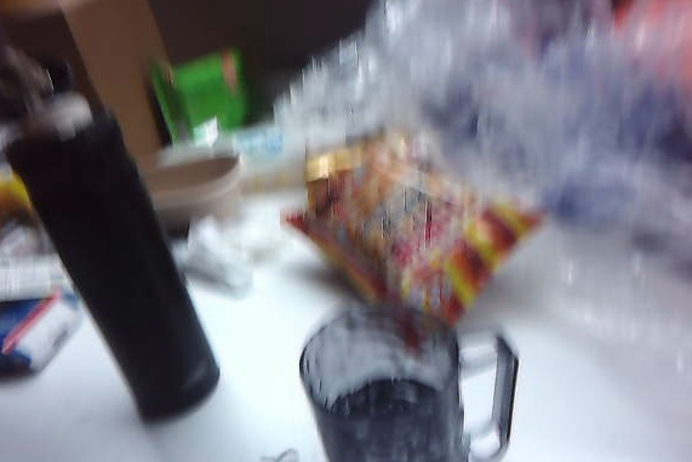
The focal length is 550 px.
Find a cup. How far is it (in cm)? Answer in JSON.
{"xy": [381, 369], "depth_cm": 31.3}
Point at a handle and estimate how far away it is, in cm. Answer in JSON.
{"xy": [496, 429], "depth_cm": 31.3}
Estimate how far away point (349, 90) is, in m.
0.558
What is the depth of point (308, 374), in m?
0.278
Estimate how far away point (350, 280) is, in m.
0.479
